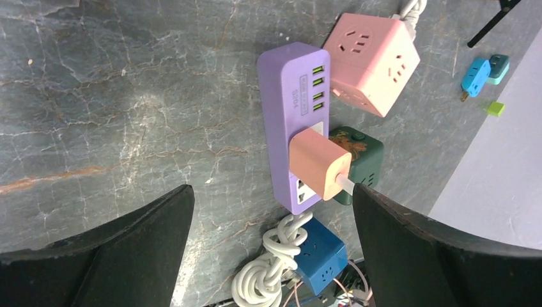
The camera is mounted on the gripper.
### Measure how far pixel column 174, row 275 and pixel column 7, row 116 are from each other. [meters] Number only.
0.116

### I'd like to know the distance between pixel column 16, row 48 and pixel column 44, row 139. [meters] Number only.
0.046

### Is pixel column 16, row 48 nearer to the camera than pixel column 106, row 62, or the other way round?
pixel column 16, row 48

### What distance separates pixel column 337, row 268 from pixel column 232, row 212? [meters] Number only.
0.163

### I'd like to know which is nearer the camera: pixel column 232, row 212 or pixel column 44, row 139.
pixel column 44, row 139

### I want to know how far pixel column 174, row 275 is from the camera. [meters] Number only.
0.119

